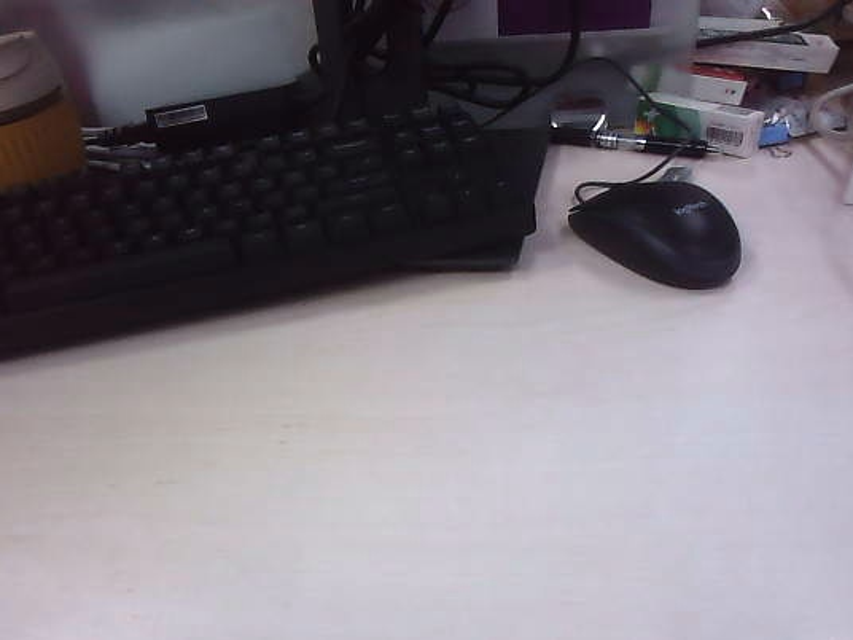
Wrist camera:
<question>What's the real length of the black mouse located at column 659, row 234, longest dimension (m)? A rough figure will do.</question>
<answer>0.09 metres.</answer>
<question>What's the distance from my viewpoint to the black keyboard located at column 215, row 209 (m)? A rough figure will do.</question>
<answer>0.41 metres.</answer>
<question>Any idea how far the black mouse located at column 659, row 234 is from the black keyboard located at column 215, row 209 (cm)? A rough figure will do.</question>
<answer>25 centimetres.</answer>
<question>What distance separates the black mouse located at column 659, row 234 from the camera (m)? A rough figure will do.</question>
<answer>0.38 metres.</answer>
